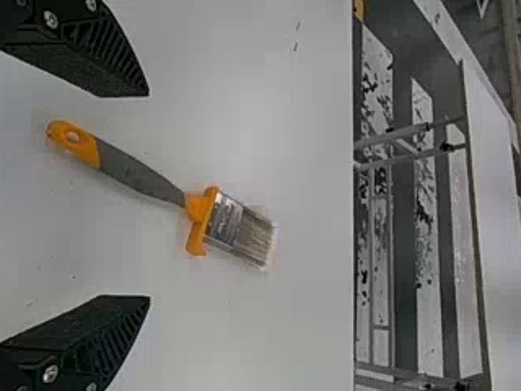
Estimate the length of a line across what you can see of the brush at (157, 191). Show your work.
Actual size ≈ 23.0 cm
Opposite edges: (49, 124), (269, 261)
Size in pixels = √((269 - 49)² + (261 - 124)²) = 259 px
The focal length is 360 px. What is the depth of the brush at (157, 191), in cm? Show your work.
Depth = focal length · actual size / size in pixels = 360 · 23.0 / 259 = 32.0 cm
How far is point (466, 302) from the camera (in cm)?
299.0
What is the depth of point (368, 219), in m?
1.997
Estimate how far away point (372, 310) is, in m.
1.883
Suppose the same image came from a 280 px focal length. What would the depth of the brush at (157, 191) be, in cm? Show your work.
Depth = focal length · actual size / size in pixels = 280 · 23.0 / 259 = 24.9 cm
